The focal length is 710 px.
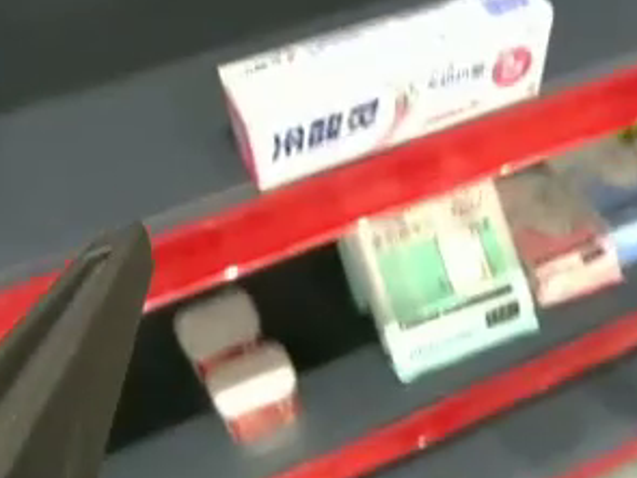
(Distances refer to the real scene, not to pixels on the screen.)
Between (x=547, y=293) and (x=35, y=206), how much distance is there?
58.5 cm

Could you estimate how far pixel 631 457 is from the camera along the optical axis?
1.159m

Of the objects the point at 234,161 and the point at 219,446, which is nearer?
the point at 234,161

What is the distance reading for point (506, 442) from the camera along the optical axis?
113.4 centimetres

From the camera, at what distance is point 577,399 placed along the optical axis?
1.166 metres

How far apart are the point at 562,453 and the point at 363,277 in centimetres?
57.9

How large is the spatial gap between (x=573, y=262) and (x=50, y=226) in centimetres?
61.1

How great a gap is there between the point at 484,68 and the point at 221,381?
0.439 meters

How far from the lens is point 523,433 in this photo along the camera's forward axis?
113.9cm

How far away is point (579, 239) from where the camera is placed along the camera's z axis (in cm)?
83.5

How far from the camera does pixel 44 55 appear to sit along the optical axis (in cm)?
52.1

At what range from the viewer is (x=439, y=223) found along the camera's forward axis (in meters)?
0.784

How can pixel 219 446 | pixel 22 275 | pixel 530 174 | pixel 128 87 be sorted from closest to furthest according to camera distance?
pixel 22 275 → pixel 128 87 → pixel 219 446 → pixel 530 174

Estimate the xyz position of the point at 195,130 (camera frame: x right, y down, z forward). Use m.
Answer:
(-0.076, -0.067, 0.452)

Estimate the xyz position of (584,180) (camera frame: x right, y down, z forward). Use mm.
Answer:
(345, -74, 886)

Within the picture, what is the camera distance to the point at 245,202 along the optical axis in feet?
1.346

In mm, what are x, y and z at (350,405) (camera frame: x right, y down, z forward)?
(38, 186, 769)

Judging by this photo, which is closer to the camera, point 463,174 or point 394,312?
point 463,174

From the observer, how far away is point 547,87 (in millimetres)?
444

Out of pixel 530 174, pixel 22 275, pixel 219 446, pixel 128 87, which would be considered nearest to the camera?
pixel 22 275

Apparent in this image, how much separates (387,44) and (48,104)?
0.784 feet

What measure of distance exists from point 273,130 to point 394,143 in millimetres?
80
